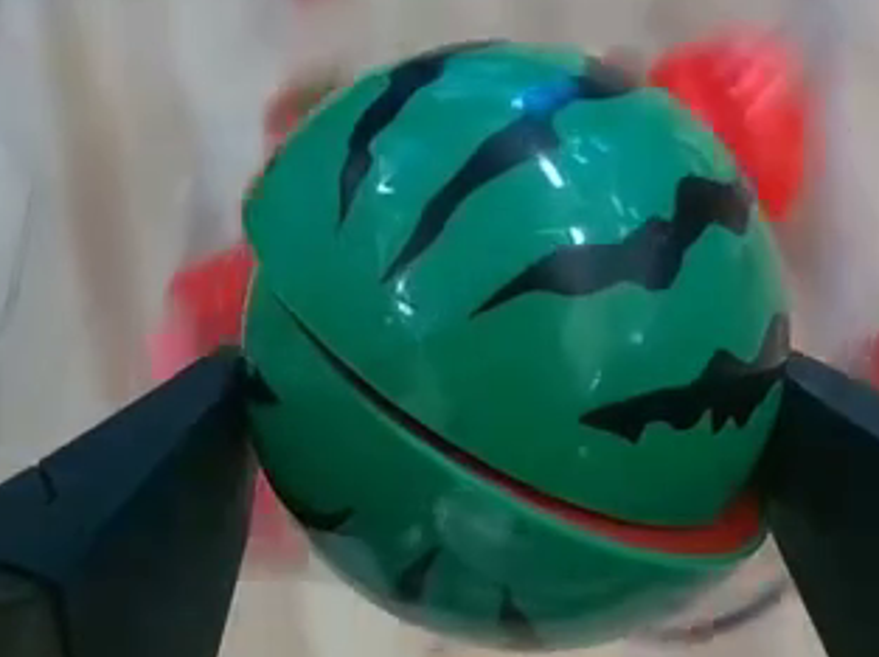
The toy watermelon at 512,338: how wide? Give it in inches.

2.1 in.

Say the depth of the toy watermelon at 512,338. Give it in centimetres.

7.9 cm.

